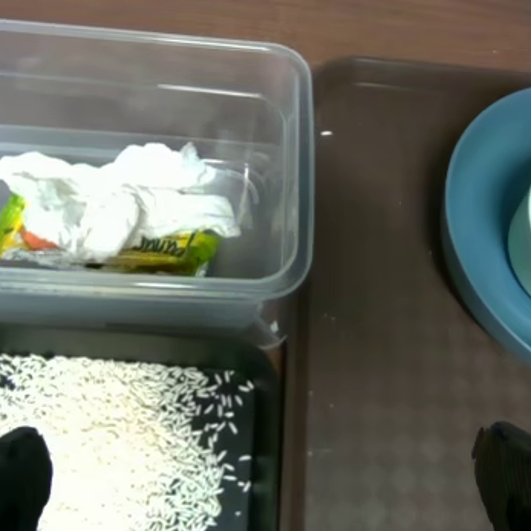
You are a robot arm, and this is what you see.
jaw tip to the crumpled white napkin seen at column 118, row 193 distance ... 21.2 centimeters
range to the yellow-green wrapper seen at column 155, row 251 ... 27.8 centimeters
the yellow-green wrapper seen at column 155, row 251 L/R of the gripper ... Left
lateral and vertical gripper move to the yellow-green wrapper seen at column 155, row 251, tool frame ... 5.8 centimeters left, then 3.8 centimeters down
